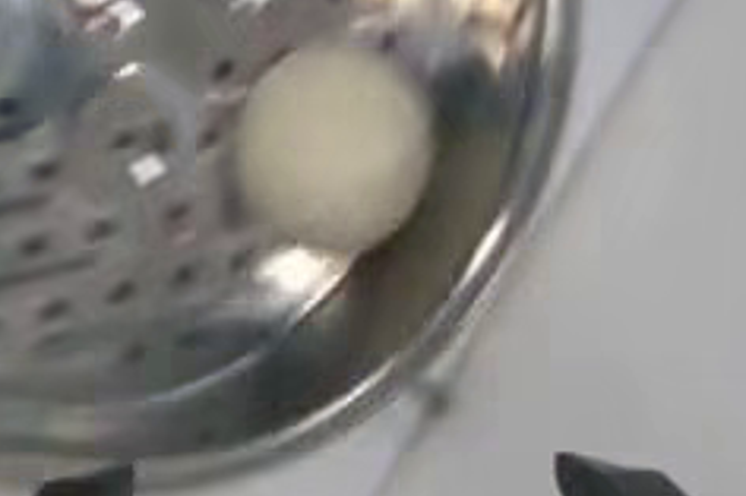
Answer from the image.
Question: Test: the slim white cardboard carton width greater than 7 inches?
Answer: slim white cardboard carton not found

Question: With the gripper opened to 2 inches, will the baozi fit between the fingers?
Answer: no

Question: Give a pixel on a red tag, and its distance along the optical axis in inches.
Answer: can't see any red tag

